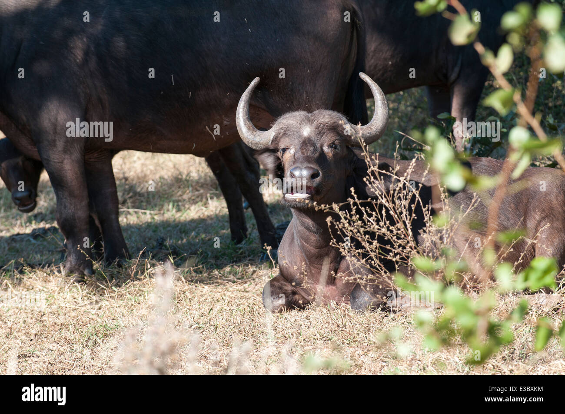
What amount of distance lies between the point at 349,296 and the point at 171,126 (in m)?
2.53

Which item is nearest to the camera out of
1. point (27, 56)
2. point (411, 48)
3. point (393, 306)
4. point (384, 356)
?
point (384, 356)

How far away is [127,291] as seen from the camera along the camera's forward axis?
9797 millimetres

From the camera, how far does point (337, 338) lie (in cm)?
750

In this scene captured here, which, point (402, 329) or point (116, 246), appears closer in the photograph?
point (402, 329)

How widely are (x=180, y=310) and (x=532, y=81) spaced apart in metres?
5.95

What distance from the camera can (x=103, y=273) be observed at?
10.1 m

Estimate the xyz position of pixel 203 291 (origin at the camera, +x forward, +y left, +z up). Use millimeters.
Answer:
(9781, 602, -647)

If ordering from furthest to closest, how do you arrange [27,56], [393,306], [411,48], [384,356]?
[411,48]
[27,56]
[393,306]
[384,356]

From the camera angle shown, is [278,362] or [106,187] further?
[106,187]

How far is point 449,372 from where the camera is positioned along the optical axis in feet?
20.5

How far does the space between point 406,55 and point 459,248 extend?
441 centimetres

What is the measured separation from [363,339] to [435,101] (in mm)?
7715

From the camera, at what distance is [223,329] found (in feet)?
26.8

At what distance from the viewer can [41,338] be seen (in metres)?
8.36

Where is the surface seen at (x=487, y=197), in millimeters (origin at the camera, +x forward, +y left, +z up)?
(8680, -1391, 68)

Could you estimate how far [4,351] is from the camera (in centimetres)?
788

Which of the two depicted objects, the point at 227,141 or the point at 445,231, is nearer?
the point at 445,231

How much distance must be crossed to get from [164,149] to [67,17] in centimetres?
139

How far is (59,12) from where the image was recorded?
1020 cm

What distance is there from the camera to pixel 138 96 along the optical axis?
10.1 meters

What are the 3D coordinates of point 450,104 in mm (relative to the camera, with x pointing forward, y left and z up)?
(14625, -1912, 1176)

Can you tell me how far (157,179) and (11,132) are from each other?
24.3 ft
